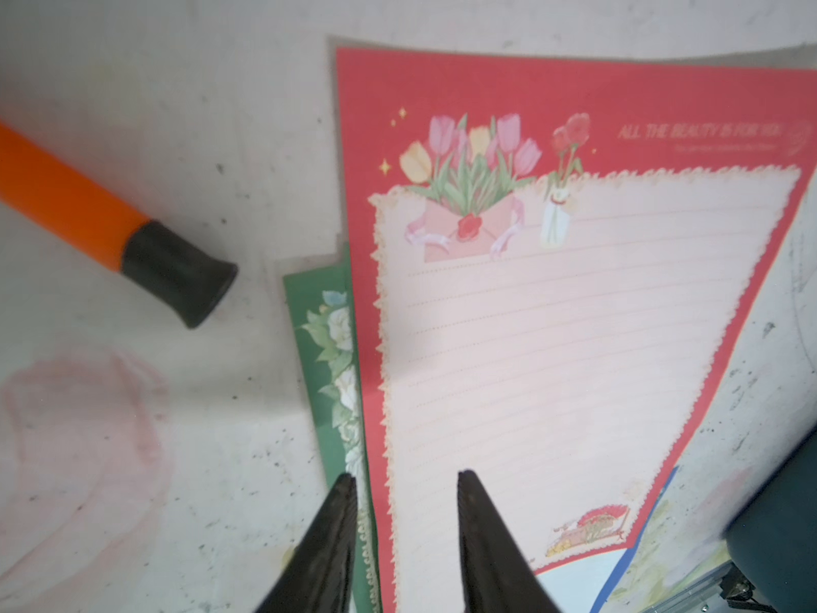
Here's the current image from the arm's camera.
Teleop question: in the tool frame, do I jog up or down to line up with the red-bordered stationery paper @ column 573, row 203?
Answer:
up
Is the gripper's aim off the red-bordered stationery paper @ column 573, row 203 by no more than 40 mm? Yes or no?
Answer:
no
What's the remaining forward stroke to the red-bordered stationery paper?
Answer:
approximately 44 mm
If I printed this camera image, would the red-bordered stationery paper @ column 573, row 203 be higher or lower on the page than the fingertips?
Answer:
higher
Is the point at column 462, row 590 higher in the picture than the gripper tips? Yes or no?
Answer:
no
